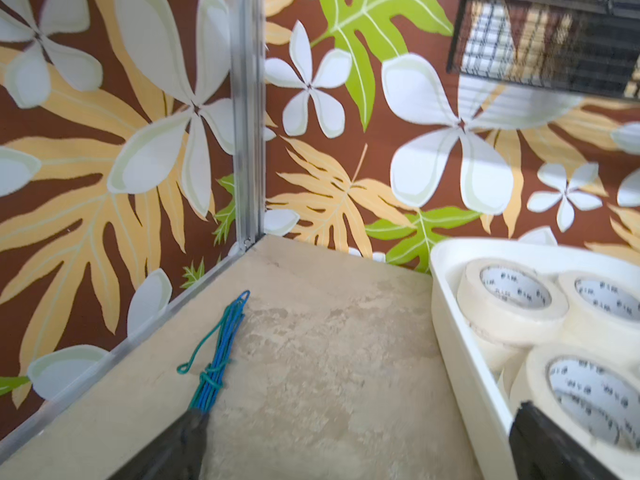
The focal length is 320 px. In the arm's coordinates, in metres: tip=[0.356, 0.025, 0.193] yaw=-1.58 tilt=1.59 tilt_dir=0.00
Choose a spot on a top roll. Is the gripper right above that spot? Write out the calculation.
Top roll: pixel (512, 305)
Going straight down, the gripper lands: below the picture
Offset right in the picture ~ 0.162 m
Offset up in the picture ~ 0.198 m
Picture right, in the arm's axes = (cos(yaw), sin(yaw)) = (cos(-1.58), sin(-1.58)) = (-0.009, -1.000)
Picture up, in the arm's axes = (-sin(yaw), cos(yaw)) = (1.000, -0.009)
Move = offset right * picture right + offset up * picture up = 0.162 * (-0.009, -1.000) + 0.198 * (1.000, -0.009) = (0.197, -0.164) m
Target = tip + move = (0.356, 0.025) + (0.197, -0.164) = (0.553, -0.139) m
Length of the move = sqrt(0.197**2 + (-0.164)**2) = 0.256 m
Lined up (within 0.02 m)? 0.256 >= 0.02, so no
